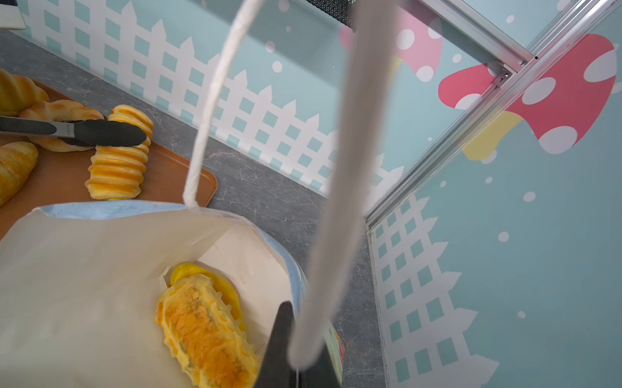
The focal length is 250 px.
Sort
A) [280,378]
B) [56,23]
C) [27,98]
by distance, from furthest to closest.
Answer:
[56,23], [27,98], [280,378]

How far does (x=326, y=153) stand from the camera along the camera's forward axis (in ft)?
1.989

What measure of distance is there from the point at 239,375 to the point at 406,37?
1.732ft

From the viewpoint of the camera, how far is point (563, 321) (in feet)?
0.982

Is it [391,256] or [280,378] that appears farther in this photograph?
[391,256]

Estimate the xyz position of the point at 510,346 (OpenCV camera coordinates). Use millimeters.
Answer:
(246, 176, 333)

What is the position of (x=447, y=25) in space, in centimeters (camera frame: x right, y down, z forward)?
(24.0, -27.9, 43.4)

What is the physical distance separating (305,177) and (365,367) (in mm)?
397

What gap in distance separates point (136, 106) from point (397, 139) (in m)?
0.573

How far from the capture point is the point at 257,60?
0.488 meters

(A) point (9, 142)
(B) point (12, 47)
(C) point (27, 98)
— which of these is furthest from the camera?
(B) point (12, 47)

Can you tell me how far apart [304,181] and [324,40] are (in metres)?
0.319

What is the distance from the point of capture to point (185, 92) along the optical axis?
1.759ft

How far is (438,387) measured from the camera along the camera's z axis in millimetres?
393

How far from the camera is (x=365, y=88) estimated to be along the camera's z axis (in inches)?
2.84

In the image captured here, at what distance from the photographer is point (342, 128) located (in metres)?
0.078

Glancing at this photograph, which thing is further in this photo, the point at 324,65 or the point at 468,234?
the point at 324,65

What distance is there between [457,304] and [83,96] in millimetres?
743

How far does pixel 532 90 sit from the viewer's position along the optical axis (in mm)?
440

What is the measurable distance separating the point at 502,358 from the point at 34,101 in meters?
0.745

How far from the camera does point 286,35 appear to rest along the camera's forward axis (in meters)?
0.459

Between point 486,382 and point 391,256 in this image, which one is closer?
point 486,382

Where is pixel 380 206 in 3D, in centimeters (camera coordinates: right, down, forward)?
(18.2, 2.7, 67.2)
